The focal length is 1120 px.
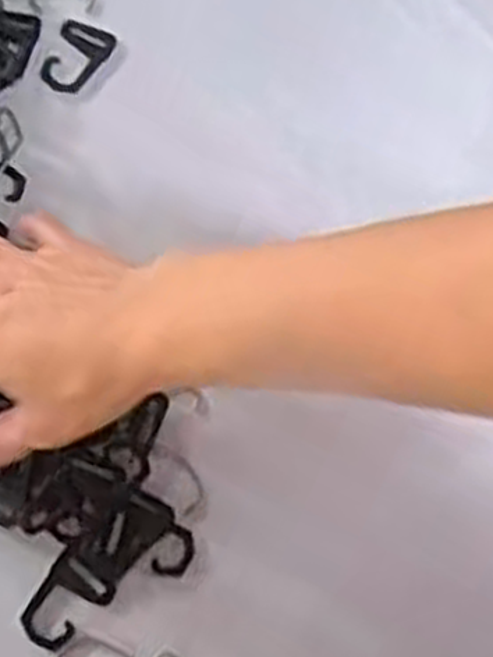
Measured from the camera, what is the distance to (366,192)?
1.900 feet

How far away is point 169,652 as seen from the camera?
49.5 centimetres

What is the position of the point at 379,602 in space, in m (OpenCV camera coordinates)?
(0.059, 0.122, 0.514)

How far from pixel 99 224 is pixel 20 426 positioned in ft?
0.497

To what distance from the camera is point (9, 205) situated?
548 millimetres

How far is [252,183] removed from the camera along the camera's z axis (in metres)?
0.579

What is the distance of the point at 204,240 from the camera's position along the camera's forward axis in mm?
566

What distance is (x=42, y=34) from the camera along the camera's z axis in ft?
1.883

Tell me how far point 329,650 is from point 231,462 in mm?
92

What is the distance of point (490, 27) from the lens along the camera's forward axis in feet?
2.010

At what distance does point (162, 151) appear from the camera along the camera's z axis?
578 mm

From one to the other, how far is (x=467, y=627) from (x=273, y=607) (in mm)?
87

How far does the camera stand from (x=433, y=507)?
1.750 ft

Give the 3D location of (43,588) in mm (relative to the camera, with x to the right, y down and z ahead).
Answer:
(-90, 115, 496)

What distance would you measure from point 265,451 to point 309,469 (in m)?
0.022

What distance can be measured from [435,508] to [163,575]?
5.13 inches

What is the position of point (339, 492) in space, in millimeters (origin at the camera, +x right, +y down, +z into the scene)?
(42, 75, 530)
